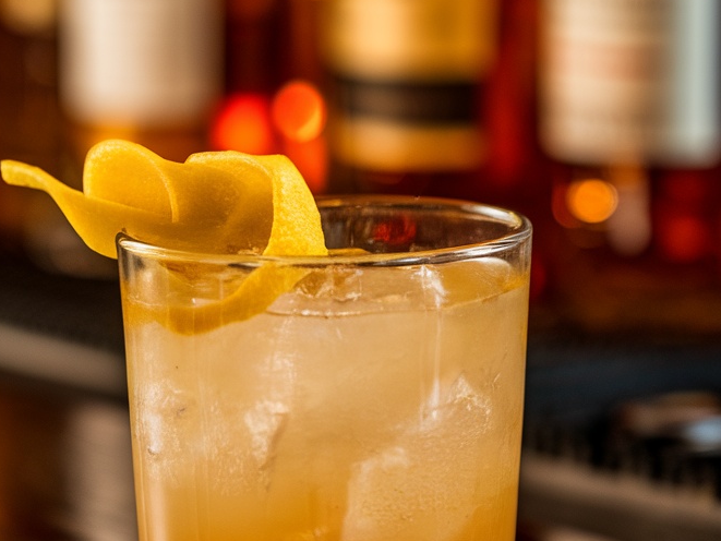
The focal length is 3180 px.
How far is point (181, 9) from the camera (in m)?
1.337
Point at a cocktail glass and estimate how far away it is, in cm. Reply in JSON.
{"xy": [329, 452], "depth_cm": 65.3}
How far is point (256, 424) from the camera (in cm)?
65.4
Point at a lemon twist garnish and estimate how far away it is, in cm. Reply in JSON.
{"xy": [190, 214], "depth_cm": 66.7}
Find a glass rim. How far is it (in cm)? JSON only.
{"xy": [362, 260], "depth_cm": 64.4}
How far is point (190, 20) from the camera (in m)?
1.341
